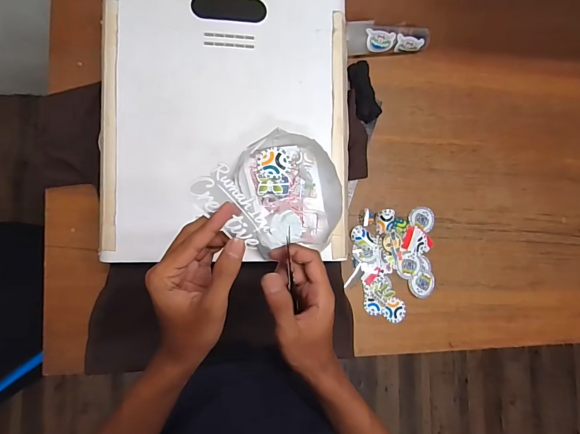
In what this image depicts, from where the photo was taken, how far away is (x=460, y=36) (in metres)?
0.893

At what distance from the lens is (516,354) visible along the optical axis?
159.2 cm

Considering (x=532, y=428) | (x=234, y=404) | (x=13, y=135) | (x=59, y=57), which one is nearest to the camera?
(x=234, y=404)

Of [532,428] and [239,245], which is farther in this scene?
[532,428]

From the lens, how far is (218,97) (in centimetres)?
59.5

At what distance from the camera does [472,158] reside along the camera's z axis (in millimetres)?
844

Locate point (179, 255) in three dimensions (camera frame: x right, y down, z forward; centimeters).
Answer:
(-9.6, 3.4, 29.5)

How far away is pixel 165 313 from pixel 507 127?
2.959 ft

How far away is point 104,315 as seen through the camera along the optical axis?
2.077ft

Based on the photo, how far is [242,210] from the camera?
1.012ft

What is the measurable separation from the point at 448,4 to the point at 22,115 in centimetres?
158.1

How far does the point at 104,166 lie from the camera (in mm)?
549

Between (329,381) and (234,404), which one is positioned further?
(234,404)

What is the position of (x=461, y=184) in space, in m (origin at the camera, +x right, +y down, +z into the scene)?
(0.398, -0.072, 0.824)

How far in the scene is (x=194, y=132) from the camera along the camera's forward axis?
0.583 metres

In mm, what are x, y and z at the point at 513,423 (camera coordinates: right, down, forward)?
(1052, 977, 1579)

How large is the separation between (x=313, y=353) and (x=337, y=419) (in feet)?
0.305

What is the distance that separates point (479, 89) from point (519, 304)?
51.7 cm

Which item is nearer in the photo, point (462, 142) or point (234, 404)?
point (234, 404)

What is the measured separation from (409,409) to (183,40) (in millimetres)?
1637

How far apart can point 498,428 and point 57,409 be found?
1.944 m

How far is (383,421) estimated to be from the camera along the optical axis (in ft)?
4.802

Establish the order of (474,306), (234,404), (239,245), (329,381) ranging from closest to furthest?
1. (239,245)
2. (329,381)
3. (234,404)
4. (474,306)
